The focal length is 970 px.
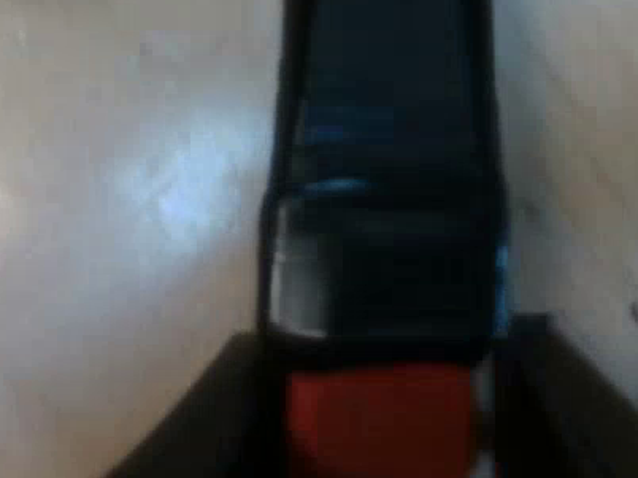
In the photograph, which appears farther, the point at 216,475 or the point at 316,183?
the point at 316,183

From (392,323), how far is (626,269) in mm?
38

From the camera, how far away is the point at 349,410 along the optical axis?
10.7 centimetres

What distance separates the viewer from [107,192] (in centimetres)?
12.4

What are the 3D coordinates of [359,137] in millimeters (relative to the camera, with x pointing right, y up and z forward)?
(5, 12, 112)

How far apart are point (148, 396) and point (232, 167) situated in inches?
1.21

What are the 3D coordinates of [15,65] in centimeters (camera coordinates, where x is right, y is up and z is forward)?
(-3.8, 2.2, 12.3)

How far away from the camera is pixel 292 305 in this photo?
0.109 m

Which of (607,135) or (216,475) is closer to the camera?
(216,475)

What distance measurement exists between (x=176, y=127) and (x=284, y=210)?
0.89 inches

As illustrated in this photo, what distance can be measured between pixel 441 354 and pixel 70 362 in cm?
4.8

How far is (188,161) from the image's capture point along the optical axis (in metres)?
0.124

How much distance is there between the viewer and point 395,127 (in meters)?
0.112

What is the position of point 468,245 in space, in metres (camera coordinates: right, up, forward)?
(0.017, -0.001, 0.109)

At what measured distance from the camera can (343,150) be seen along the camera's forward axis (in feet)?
0.366

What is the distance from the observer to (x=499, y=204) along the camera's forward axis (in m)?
0.111

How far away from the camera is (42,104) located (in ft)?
0.406

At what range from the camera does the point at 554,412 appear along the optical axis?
0.328 feet

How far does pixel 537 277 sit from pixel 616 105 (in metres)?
0.025
